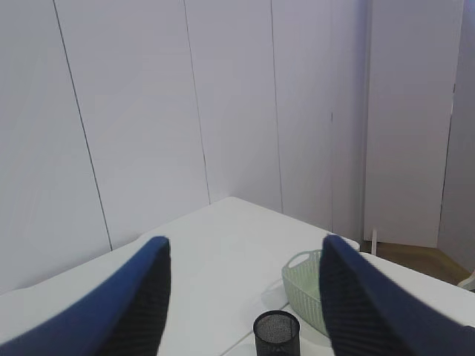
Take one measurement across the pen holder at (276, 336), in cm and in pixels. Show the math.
True size ≈ 8.2 cm
Opposite edges: (254, 333), (299, 333)
Size in the image = 299 − 254 = 45 px
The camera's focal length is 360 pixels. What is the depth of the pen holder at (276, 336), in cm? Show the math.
Distance = focal length × true size ÷ size in the image = 360 × 8.2 ÷ 45 = 65.6 cm
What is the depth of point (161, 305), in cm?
10.8
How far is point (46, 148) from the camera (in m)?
1.005
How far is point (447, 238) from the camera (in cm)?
197.0
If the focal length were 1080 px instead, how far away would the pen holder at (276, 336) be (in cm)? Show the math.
Distance = focal length × true size ÷ size in the image = 1080 × 8.2 ÷ 45 = 196.8 cm
